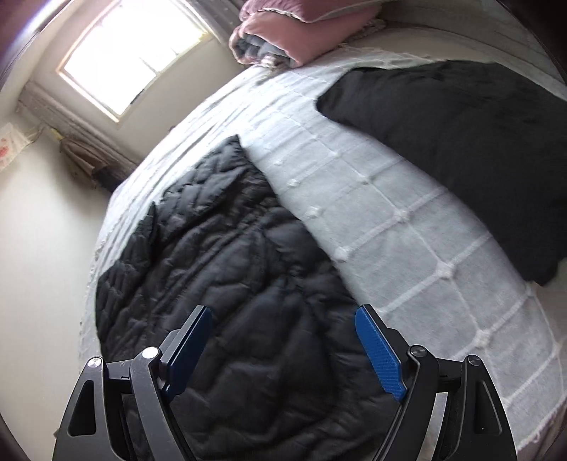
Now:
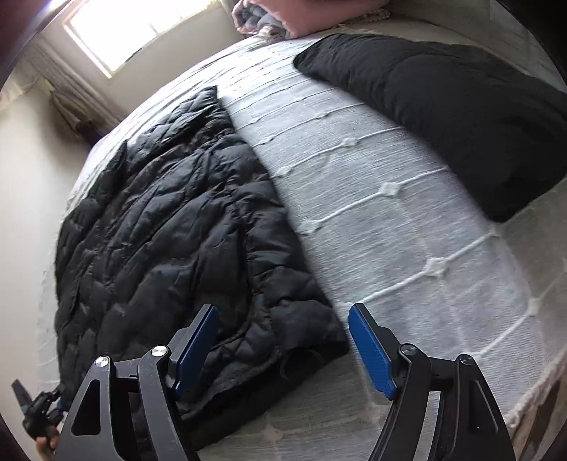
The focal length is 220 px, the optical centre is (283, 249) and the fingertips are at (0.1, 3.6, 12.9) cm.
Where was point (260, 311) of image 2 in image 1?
[349, 403]
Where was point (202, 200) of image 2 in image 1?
[272, 300]
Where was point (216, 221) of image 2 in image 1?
[294, 324]
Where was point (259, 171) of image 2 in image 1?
[321, 259]
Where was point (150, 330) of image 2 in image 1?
[239, 419]
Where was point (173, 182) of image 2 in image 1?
[231, 272]
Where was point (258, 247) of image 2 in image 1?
[340, 350]
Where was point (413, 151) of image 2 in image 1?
[460, 219]
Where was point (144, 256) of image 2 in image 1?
[218, 352]
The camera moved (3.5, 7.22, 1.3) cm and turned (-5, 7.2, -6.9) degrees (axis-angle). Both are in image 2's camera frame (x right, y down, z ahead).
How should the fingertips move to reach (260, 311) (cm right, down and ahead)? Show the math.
Match in image 1: (349, 403)
Lens distortion: too large to triangulate
Depth by eye ≈ 13.7 cm
Right of the camera ≈ -1.5 cm
Down from the camera ≈ 4.0 cm
From the fingertips = (right, down, depth) - fingertips = (-1.5, 4.0, 13.7) - (0.1, 3.6, 12.9) = (-1.6, 0.4, 0.8) cm
Would closing now pinch that exact spot? maybe
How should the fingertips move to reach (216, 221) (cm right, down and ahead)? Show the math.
Match in image 1: (294, 324)
Lens distortion: small
Corrected for the turn = (294, 324) rotated by (5, -7.2, 6.9) degrees = (259, 303)
Shift in y = 303 - 221 = 82 px
Pixels from centre = 303 - 249 = 54 px
Depth = (focal length × move down - pixels from centre × move ahead) / shift = (220 × 7.22 - 54 × 1.3) / 82 = (1588.4 - 70.2) / 82 = 1518.2 / 82 = 18.5 cm
Right of the camera ≈ -5.9 cm
Down from the camera ≈ -2.4 cm
From the fingertips = (right, down, depth) - fingertips = (-5.9, -2.4, 18.5) - (0.1, 3.6, 12.9) = (-6.0, -6.0, 5.6) cm
Would closing now pinch that exact spot? no
